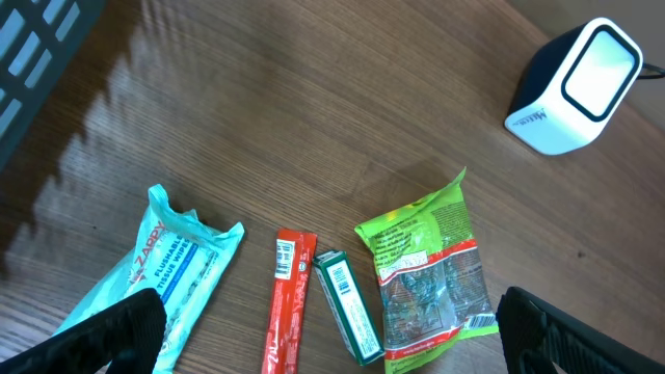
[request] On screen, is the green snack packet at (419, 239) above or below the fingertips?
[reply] The green snack packet at (419, 239) appears above the fingertips in the frame.
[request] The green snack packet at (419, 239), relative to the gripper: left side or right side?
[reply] Should be right.
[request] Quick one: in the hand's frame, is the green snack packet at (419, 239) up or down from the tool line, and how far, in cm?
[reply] Shift 10.3 cm down.
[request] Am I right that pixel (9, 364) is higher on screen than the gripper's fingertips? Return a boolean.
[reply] False.
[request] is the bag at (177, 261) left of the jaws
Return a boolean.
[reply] true
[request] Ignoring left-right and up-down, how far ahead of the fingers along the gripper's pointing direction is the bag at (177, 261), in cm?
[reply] Approx. 12.2 cm.
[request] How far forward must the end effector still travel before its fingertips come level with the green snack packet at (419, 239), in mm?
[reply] Close to 182 mm.
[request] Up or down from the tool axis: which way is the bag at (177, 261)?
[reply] The gripper should go down.
